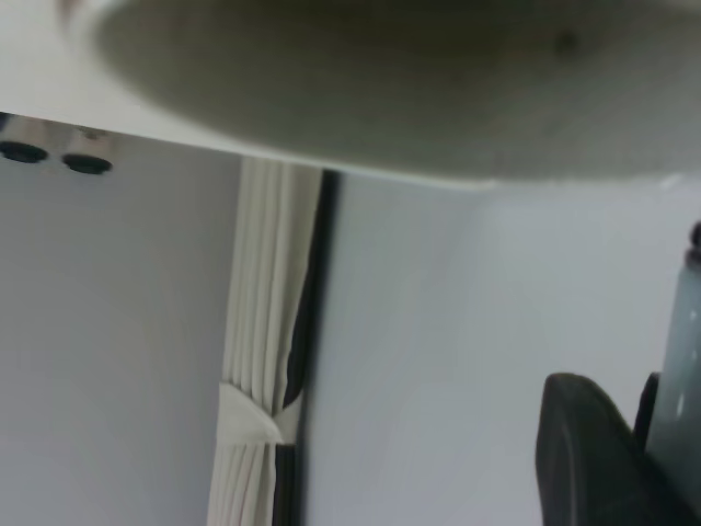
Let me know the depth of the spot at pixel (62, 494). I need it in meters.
1.278m.
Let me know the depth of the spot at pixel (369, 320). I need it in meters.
0.907m.
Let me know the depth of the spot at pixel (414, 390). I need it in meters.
0.735m.
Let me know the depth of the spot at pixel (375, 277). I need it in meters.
0.904m.
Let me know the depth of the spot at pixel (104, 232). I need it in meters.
1.297m.
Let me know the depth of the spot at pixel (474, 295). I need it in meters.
0.619m.
